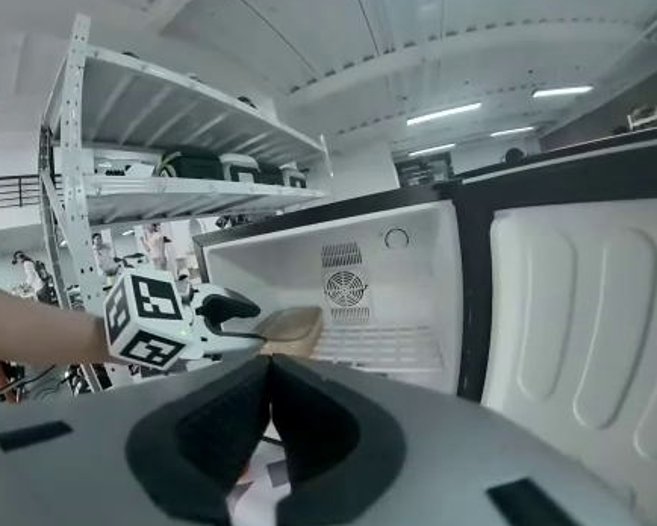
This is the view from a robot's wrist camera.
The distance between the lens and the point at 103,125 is 57.0 centimetres.
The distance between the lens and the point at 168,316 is 18.4 centimetres.
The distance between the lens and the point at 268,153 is 171.1 centimetres.
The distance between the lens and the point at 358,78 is 222.0 centimetres.
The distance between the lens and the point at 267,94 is 226.5 centimetres.
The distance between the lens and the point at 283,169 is 161.6 centimetres.
